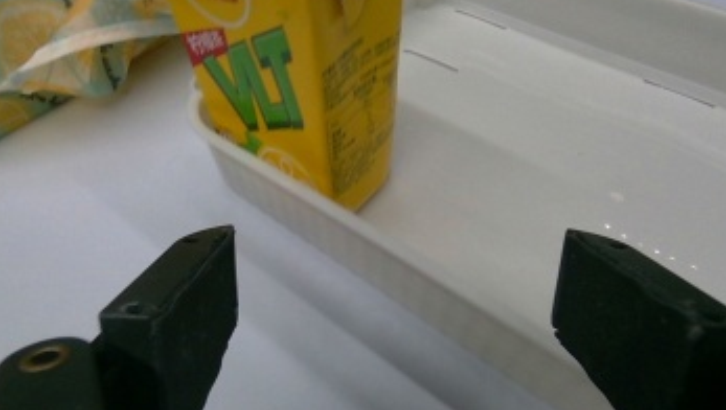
* **depth reading for the point at [398, 1]:** 13.7 cm
* **farther from lens, the white tray at pixel [578, 126] or the yellow drink carton at pixel [296, 72]:** the white tray
* **3D distance between the white tray at pixel [578, 126] and the yellow drink carton at pixel [296, 72]:** 15.6 cm
